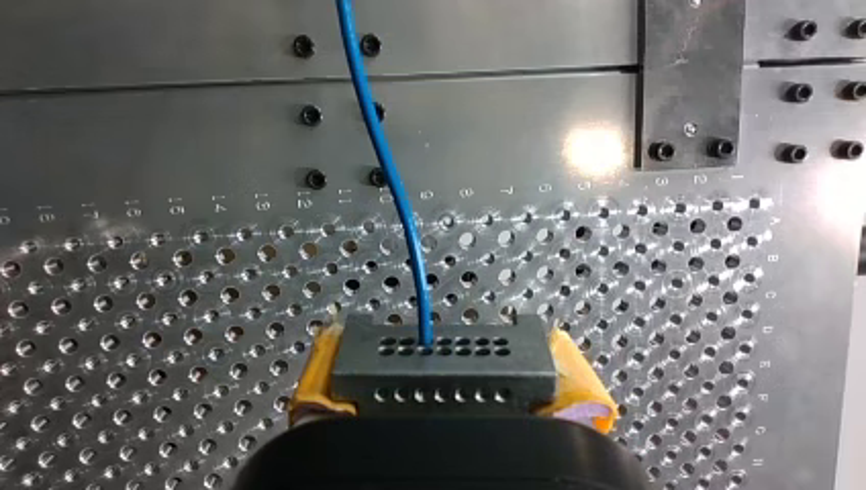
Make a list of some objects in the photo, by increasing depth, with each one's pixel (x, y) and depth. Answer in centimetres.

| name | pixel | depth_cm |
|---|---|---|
| dark metal plate | [80, 43] | 27.7 |
| black bolt | [303, 45] | 28.4 |
| black bolt | [370, 45] | 28.7 |
| black bolt | [311, 115] | 29.1 |
| dark metal plate | [693, 50] | 29.7 |
| black bolt | [317, 180] | 29.9 |
| black bolt | [376, 176] | 30.0 |
| black bolt | [805, 31] | 30.2 |
| black bolt | [795, 92] | 30.4 |
| black bolt | [719, 148] | 30.4 |
| black bolt | [662, 150] | 30.6 |
| black bolt | [791, 154] | 30.9 |

